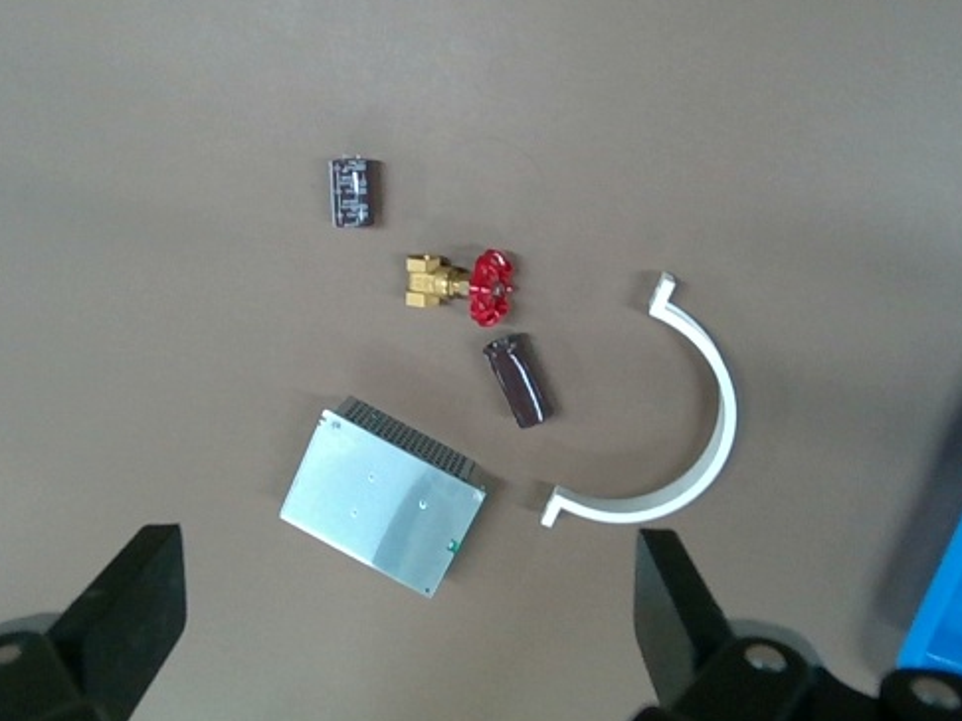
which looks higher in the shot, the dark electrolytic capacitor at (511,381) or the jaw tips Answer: In the shot, the dark electrolytic capacitor at (511,381) appears higher than the jaw tips.
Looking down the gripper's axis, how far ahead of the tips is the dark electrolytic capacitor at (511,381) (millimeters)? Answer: Projected onto the approach axis, the distance from the fingertips to the dark electrolytic capacitor at (511,381) comes to 368 mm.
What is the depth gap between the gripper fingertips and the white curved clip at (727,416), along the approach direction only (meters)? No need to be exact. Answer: Moving straight along its axis, the tool tip reaches the level of the white curved clip at (727,416) after 0.34 m.
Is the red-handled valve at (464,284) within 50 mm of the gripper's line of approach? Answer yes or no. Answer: Yes.
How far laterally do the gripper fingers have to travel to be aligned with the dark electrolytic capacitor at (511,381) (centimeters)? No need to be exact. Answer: Measured left/right from the fingertips, the dark electrolytic capacitor at (511,381) sits 5 cm right.
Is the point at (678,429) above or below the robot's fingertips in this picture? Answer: The point at (678,429) appears above the robot's fingertips in the picture.
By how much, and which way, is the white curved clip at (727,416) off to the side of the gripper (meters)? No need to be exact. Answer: To line the gripper up with the white curved clip at (727,416), it needs to move 0.19 m right.
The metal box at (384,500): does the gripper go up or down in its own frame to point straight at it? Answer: To aim directly at the metal box at (384,500), the end effector must shift, in its own frame, down.
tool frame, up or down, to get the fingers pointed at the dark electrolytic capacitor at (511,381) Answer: To aim directly at the dark electrolytic capacitor at (511,381), the end effector must shift, in its own frame, down.
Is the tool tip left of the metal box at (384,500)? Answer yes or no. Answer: No.
